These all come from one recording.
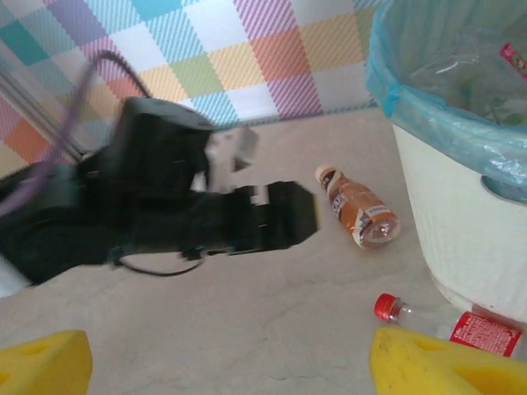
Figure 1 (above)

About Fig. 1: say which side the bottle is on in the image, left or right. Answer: Right.
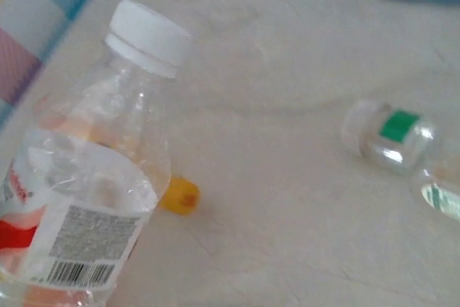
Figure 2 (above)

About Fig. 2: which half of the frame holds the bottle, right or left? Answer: Left.
